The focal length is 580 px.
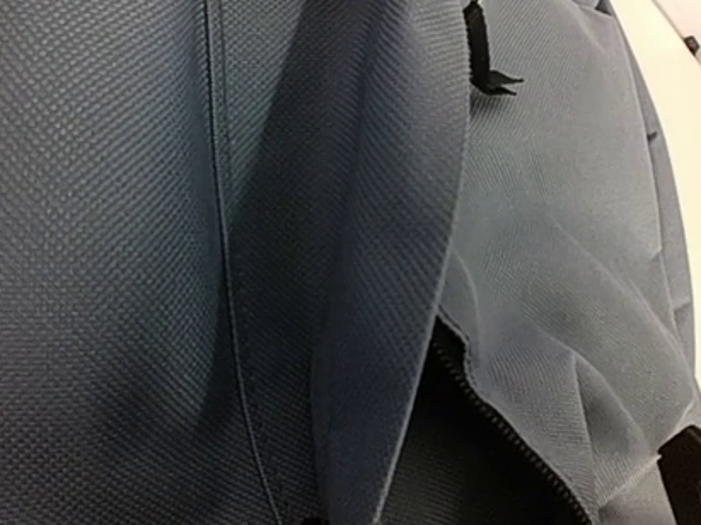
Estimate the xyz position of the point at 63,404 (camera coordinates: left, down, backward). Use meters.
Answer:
(0.038, 0.019, -0.070)

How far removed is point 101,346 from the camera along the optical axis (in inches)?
2.92

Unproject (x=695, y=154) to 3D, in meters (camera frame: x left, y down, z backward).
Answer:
(-0.386, -0.118, -0.565)

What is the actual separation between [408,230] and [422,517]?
0.06 meters

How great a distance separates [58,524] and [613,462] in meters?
0.13

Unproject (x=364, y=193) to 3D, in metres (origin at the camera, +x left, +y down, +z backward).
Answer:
(-0.002, -0.011, -0.089)

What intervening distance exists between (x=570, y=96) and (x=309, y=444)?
5.43 inches

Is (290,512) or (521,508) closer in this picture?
(290,512)

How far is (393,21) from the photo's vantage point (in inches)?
3.60

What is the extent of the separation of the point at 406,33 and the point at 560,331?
9.3 cm

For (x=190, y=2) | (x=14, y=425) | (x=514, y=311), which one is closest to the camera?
(x=14, y=425)

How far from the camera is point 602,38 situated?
194 millimetres

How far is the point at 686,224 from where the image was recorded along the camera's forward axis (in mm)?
527

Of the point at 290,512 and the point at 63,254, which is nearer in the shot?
the point at 63,254

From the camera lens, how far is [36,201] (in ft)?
0.23

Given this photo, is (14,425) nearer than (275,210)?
Yes

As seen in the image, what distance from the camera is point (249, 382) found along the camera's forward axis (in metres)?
0.09

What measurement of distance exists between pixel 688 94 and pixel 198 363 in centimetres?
66.4

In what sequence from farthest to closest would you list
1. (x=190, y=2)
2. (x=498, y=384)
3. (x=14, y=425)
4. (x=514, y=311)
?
(x=514, y=311) > (x=498, y=384) > (x=190, y=2) > (x=14, y=425)

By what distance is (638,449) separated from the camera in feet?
0.47

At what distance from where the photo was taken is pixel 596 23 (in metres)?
0.20

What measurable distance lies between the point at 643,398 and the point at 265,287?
4.77 inches

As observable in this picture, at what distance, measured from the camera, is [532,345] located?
138mm
